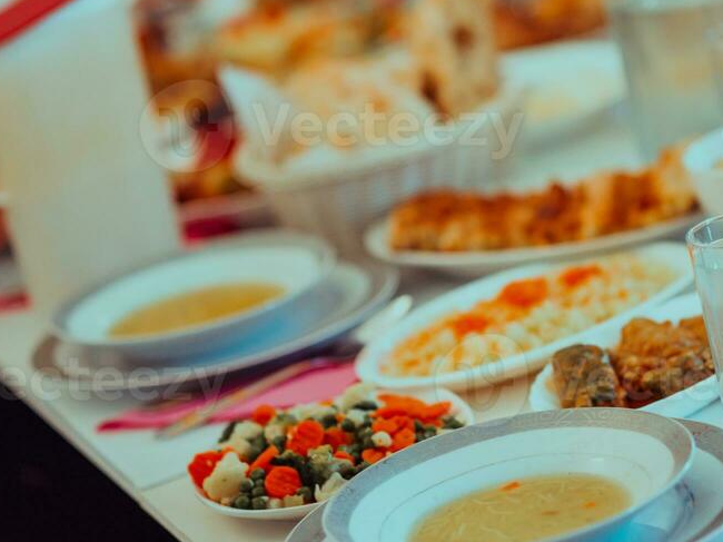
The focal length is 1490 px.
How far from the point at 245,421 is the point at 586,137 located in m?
0.92

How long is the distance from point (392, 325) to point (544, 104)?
29.6 inches

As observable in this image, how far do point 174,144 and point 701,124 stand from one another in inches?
34.0

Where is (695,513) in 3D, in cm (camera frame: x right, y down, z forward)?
(20, 15, 90)

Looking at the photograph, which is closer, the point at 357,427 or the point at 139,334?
the point at 357,427

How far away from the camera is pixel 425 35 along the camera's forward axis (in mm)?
1902

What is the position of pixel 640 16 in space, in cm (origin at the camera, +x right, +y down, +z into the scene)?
(31, -28, 162)

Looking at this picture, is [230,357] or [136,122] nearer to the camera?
[230,357]

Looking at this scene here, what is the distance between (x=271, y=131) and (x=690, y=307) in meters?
0.71

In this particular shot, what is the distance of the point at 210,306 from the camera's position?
1.60m

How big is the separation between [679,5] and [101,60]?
67 cm

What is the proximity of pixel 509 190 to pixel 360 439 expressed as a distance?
651 mm

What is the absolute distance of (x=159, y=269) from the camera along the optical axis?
5.53ft

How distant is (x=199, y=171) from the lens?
6.88 feet

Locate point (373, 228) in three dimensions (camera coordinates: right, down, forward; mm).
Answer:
(13, -48, 1690)

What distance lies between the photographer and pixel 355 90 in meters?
1.82

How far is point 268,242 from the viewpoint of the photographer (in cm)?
168

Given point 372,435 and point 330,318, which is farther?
point 330,318

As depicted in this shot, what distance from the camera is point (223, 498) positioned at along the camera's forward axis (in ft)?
3.65

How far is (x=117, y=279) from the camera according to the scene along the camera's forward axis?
167 centimetres

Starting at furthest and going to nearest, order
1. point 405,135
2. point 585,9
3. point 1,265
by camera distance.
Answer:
point 585,9
point 1,265
point 405,135

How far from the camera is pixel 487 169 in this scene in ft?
5.81

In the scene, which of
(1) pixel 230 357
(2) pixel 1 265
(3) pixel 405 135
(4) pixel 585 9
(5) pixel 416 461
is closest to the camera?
(5) pixel 416 461
